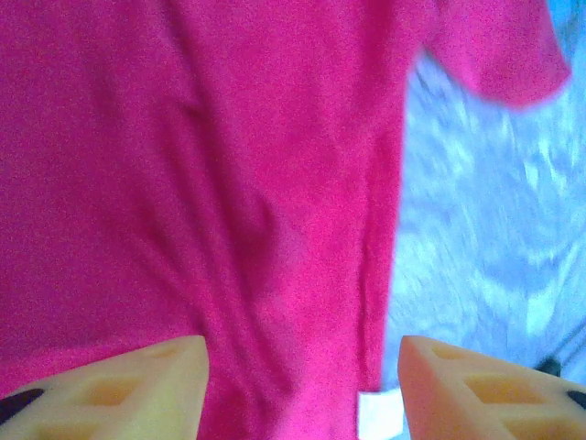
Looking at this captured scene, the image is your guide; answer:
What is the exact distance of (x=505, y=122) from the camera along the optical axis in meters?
0.280

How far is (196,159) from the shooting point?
141 millimetres

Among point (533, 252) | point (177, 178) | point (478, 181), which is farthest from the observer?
point (533, 252)

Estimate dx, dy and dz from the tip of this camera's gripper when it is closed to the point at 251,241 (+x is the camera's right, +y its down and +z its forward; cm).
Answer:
(-2.2, -2.6, 6.5)

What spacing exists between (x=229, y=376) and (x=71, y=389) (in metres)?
0.103

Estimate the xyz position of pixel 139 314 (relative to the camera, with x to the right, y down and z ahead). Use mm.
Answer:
(-60, 36, 135)

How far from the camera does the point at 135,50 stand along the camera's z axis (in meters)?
0.125

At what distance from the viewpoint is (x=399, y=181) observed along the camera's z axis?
207 mm

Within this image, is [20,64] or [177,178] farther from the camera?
[177,178]

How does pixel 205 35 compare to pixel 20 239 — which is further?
pixel 205 35

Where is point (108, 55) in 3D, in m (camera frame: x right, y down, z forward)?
(-0.064, -0.056, 0.121)

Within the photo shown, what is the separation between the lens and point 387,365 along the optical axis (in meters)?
0.227

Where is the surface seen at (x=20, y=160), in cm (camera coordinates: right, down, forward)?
(-8.6, -1.8, 11.0)

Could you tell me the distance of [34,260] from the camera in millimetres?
113

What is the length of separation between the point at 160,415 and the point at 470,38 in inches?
10.73

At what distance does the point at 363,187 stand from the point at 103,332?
0.138 m

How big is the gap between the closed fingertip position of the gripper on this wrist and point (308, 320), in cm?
9.1

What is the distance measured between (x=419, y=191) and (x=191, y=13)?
0.527 feet

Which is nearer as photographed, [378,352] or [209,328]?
[209,328]

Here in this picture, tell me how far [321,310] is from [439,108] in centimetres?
14.8

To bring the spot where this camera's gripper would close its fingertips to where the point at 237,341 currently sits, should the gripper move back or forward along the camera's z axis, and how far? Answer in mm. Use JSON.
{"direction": "forward", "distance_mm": 67}

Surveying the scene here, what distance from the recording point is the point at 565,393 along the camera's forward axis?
62 mm

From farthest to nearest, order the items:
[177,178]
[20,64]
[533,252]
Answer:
[533,252] → [177,178] → [20,64]

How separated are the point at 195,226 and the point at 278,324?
0.208ft

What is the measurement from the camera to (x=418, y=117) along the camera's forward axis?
21.8cm

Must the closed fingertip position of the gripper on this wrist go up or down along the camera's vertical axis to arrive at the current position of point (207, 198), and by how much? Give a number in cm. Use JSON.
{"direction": "up", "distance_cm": 4.4}

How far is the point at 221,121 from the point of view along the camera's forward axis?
0.473 ft
